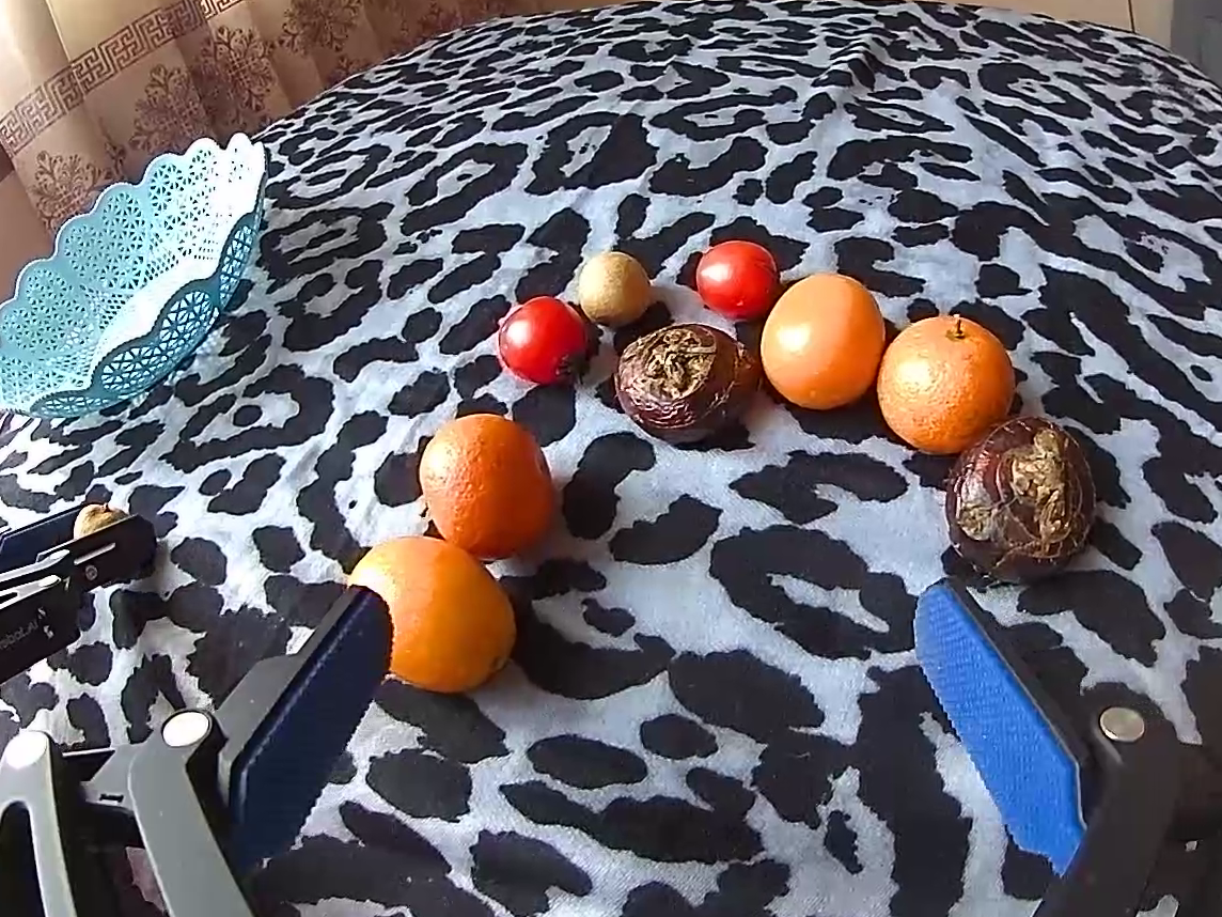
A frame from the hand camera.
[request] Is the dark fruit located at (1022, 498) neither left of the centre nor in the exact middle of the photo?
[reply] yes
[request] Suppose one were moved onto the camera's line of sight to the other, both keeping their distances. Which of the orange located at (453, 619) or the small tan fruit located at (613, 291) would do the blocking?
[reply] the orange
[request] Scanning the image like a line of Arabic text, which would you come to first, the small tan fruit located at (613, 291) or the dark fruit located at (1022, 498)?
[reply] the dark fruit
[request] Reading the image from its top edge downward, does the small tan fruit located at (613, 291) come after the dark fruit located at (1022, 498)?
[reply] no
